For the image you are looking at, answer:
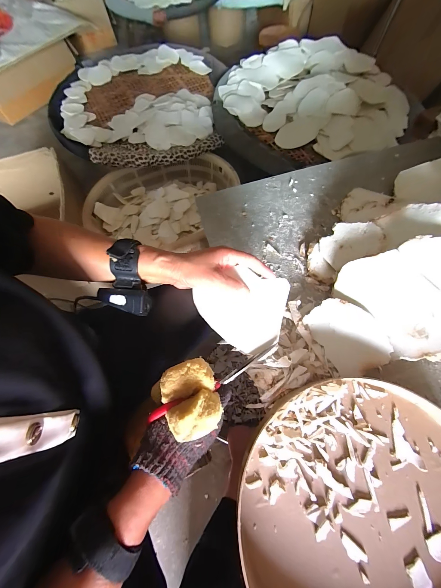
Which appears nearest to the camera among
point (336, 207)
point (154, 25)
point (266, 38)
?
point (336, 207)

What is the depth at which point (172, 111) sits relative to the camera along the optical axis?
101.9cm

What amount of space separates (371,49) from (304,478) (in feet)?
6.327

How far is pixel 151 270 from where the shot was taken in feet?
0.998

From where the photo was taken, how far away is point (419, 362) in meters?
0.351

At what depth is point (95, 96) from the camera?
48.47 inches

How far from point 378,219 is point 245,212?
0.761 ft

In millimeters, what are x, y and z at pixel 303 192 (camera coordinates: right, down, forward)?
(175, -214, 489)

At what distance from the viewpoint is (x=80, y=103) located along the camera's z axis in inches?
46.50

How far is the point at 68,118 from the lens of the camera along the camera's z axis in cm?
109.4

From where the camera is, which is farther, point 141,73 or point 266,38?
point 266,38

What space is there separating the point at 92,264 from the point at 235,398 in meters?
0.624

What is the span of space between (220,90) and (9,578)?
1450mm

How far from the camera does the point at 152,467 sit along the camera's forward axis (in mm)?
234

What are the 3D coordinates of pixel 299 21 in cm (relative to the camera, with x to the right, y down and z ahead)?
(50.7, -174.7, 149.6)

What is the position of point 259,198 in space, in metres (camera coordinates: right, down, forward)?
(0.081, -0.199, 0.487)

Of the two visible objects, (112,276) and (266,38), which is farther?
(266,38)

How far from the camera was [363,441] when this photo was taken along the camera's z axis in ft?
1.002

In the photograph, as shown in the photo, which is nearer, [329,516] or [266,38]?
[329,516]

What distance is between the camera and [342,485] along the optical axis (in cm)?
29.2

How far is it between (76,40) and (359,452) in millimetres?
2981

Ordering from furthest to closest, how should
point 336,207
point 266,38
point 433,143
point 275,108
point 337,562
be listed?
point 266,38 > point 275,108 > point 433,143 > point 336,207 > point 337,562

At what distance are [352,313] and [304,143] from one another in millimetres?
829
